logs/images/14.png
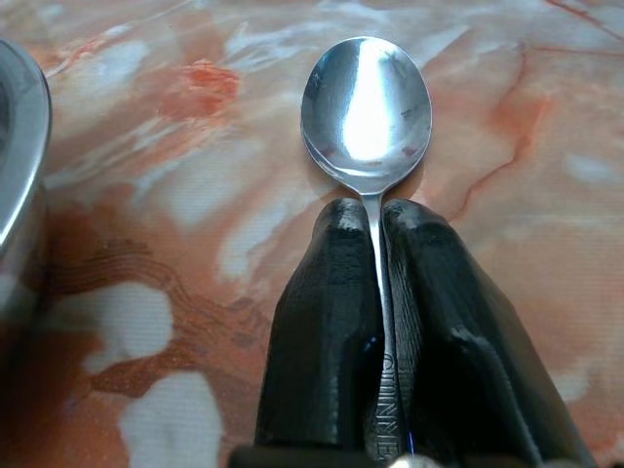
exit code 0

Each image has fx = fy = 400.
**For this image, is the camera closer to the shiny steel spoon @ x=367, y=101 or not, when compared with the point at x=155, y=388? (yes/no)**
No.

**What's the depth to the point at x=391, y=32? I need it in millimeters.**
183 mm.

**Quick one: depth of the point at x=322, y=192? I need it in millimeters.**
124 mm.

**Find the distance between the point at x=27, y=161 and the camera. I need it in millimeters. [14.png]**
75 mm.

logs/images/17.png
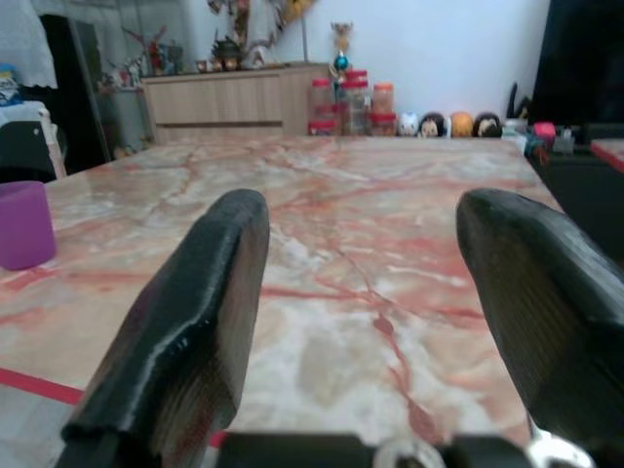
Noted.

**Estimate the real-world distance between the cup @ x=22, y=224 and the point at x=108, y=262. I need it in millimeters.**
92 mm.

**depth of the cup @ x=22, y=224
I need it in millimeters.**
412 mm.

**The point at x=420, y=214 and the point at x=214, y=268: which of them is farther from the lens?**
The point at x=420, y=214.

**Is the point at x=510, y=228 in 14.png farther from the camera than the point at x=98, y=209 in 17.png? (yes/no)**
No.

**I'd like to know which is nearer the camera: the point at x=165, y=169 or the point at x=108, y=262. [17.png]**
The point at x=108, y=262.

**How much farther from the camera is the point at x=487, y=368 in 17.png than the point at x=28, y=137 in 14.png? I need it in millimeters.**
183 mm.

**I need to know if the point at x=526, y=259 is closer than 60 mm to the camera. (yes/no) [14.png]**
No.

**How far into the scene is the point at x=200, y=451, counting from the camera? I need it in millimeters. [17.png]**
64 mm.

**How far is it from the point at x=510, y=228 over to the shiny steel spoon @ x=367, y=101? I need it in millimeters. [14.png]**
60 mm.

